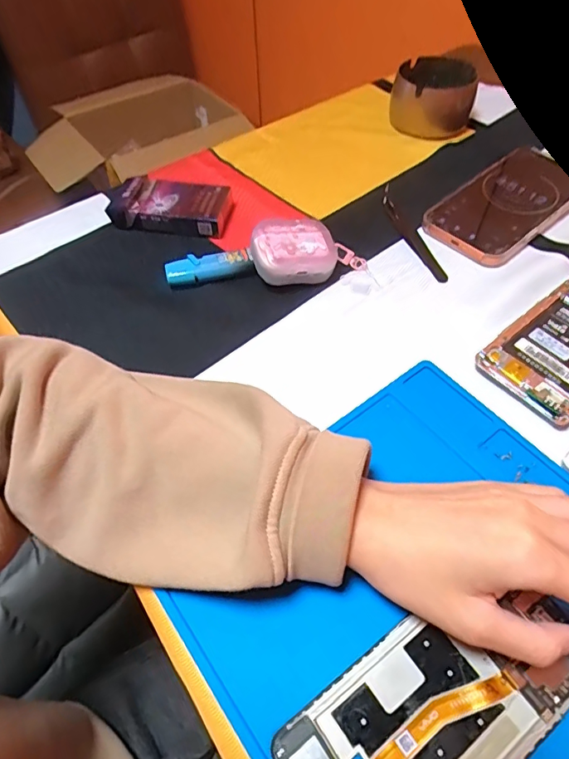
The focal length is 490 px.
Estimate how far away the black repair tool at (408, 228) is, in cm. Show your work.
Edges: (384, 190), (443, 283)
True size parallel to the image plane ~ 9.6 cm
Apparent size = sqrt((443 - 384)**2 + (283 - 190)**2) = 110 px
Depth = focal length * true size / apparent size = 490 * 9.6 / 110 = 42.8 cm
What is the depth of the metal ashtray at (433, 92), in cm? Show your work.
Edges: (390, 97), (475, 97)
True size parallel to the image plane ~ 9.1 cm
Apparent size = 475 - 390 = 85 px
Depth = focal length * true size / apparent size = 490 * 9.1 / 85 = 52.5 cm
